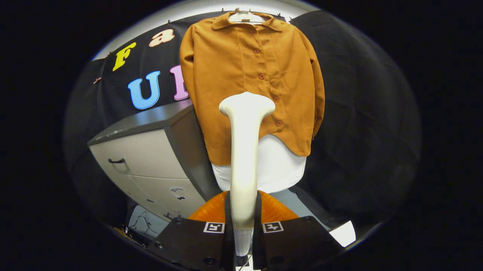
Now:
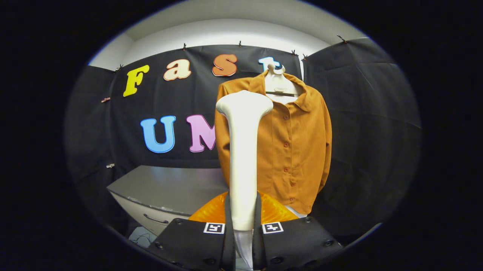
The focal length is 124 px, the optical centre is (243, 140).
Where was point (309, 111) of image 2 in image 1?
[281, 31]
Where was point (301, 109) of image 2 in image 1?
[270, 28]
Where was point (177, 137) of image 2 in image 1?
[161, 88]
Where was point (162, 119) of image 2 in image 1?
[147, 76]
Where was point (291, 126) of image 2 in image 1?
[260, 38]
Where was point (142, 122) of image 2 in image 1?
[129, 85]
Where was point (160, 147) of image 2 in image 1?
[146, 102]
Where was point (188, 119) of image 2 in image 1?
[172, 70]
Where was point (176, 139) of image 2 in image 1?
[160, 90]
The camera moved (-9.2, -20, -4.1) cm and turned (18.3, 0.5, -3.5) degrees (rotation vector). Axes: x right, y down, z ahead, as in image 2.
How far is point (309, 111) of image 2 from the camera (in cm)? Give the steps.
Match in image 1: (281, 31)
Lens distortion: too large to triangulate
Depth by eye ≈ 38.7 cm
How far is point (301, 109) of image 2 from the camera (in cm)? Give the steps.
Match in image 1: (270, 28)
Lens distortion: too large to triangulate
Depth by eye ≈ 38.0 cm
